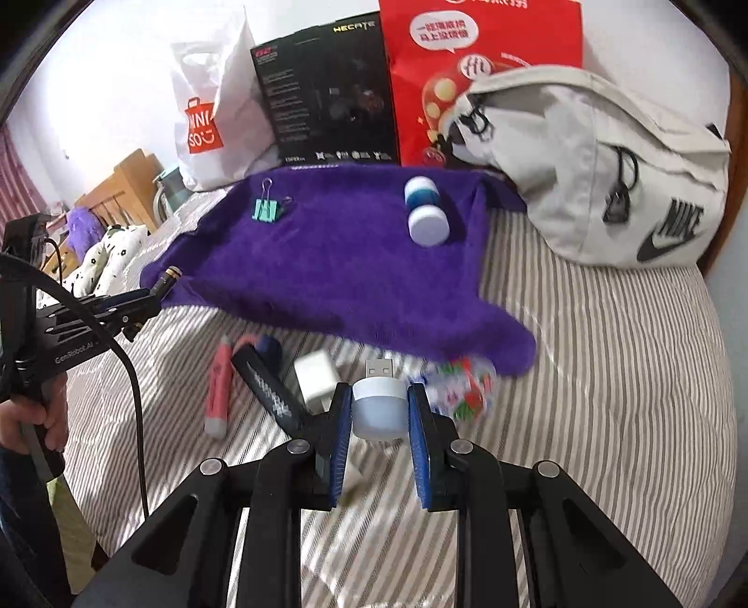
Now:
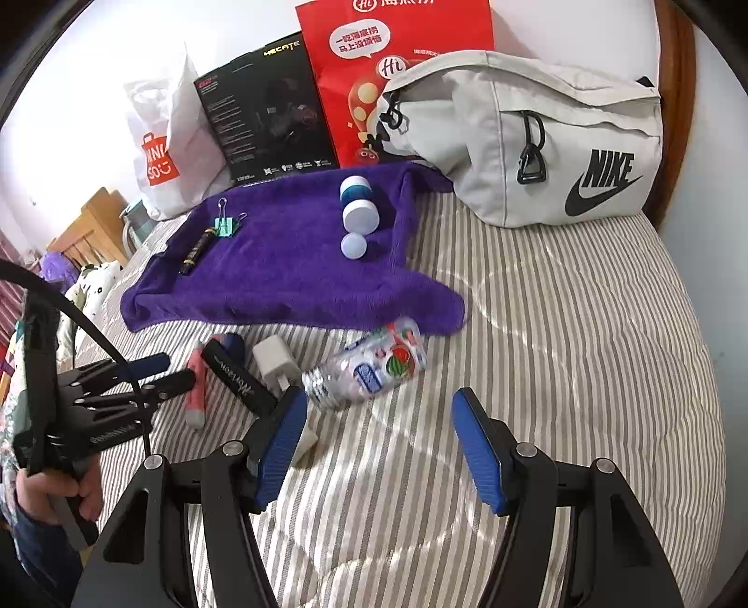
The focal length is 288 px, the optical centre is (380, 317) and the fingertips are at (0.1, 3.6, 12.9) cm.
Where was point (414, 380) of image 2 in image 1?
[476, 424]
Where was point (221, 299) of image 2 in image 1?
[260, 292]
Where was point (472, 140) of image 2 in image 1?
[564, 165]
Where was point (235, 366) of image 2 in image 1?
[271, 378]
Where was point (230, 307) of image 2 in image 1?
[269, 304]
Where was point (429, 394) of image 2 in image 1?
[489, 440]
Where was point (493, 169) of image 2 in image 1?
[580, 201]
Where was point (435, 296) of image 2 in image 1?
[509, 334]
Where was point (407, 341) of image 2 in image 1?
[482, 387]
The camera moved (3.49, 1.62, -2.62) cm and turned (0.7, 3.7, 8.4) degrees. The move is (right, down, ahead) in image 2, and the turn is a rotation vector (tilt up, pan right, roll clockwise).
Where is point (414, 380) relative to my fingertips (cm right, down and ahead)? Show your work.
Match in image 1: (476, 424)
Lens distortion: too large to triangulate
Depth ~ 19.5 cm
Right of the camera ~ 2.4 cm
Down from the camera ~ 4.4 cm
Offset = (right, down, depth) - fingertips = (2.4, 4.4, 19.5) - (0.1, 3.6, 12.9) = (2.3, 0.8, 6.6) cm
Would closing now pinch that exact spot? no
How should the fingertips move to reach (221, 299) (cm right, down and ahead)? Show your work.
Match in image 1: (260, 292)
Lens distortion: too large to triangulate
Depth ~ 22.3 cm
Right of the camera ~ -13.8 cm
Down from the camera ~ -1.6 cm
Offset = (right, down, depth) - fingertips = (-13.8, -1.6, 22.3) - (0.1, 3.6, 12.9) = (-13.9, -5.2, 9.4) cm
Would closing now pinch that exact spot? no
